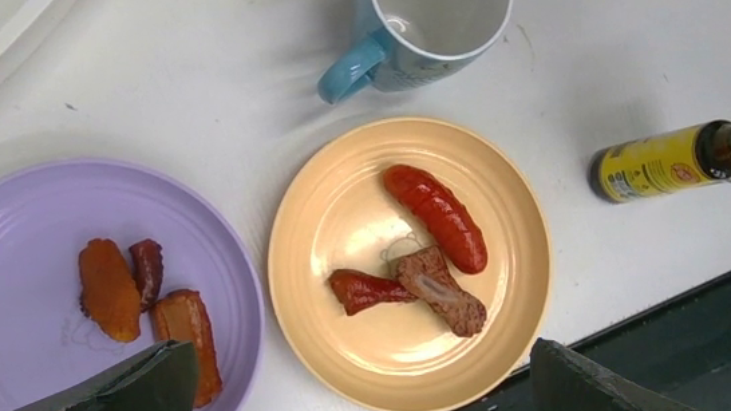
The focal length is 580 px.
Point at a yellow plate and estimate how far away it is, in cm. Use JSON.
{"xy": [388, 356], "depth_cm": 40.2}
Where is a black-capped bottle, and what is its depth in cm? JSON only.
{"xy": [719, 151], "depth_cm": 33.8}
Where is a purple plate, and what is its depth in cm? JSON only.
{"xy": [6, 346], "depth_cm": 34.7}
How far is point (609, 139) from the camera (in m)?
0.45
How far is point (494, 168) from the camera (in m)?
0.41
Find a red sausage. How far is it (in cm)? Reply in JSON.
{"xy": [411, 185], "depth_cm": 38.7}
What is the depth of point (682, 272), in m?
0.47
